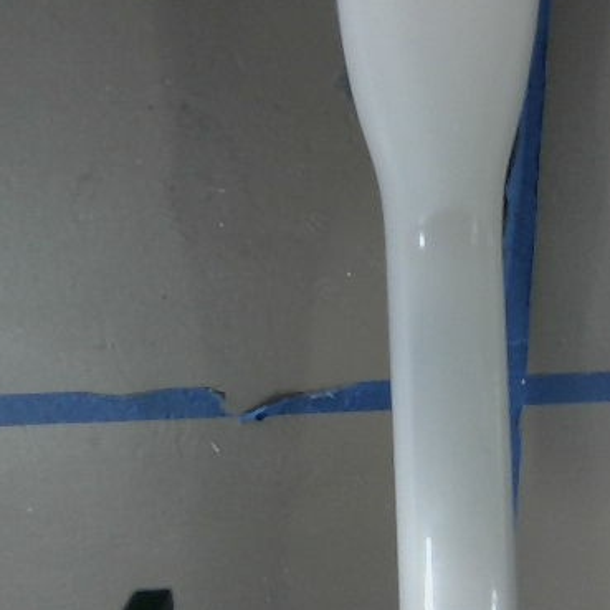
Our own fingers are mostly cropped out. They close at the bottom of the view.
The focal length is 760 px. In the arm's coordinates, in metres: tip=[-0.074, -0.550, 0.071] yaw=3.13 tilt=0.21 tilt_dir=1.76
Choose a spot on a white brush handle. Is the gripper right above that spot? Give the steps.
White brush handle: pixel (437, 4)
Going straight down, the gripper lands at: (405, 607)
Offset right in the picture ≈ 0.006 m
Offset up in the picture ≈ 0.118 m
Picture right, in the arm's axes = (cos(yaw), sin(yaw)) = (cos(3.13), sin(3.13)) = (-1.000, 0.012)
Picture up, in the arm's axes = (-sin(yaw), cos(yaw)) = (-0.012, -1.000)
Move = offset right * picture right + offset up * picture up = 0.006 * (-1.000, 0.012) + 0.118 * (-0.012, -1.000) = (-0.007, -0.118) m
Target = tip + move = (-0.074, -0.550) + (-0.007, -0.118) = (-0.081, -0.668) m
Length of the move = sqrt((-0.007)^2 + (-0.118)^2) = 0.118 m
Lined up (within 0.02 m)? 0.118 >= 0.02, so no
